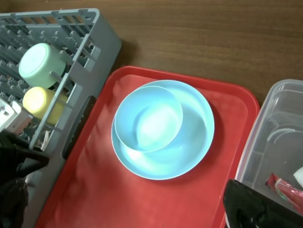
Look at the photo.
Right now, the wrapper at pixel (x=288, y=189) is 27.1 centimetres from the gripper tips.
